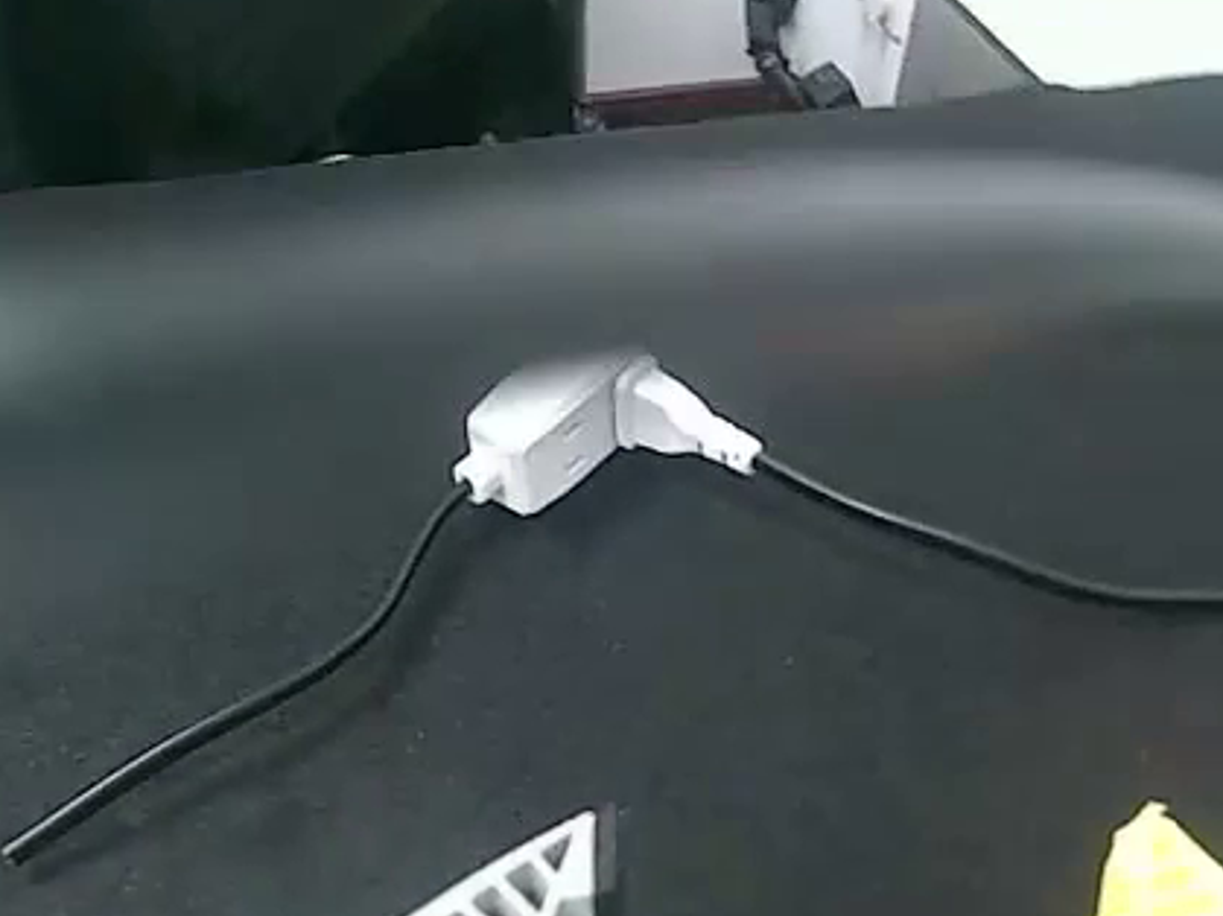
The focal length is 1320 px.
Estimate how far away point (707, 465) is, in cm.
34.5
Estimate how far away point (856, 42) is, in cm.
159.5
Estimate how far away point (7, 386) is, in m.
0.35
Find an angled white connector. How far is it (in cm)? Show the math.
Pixel: (556, 415)
Edge pixels: (468, 452), (709, 406)
Apparent span = sqrt((709 - 468)**2 + (452 - 406)**2) = 245 px
Actual span ~ 6.1 cm
Depth = focal length * actual span / apparent span = 1320 * 6.1 / 245 = 32.9 cm
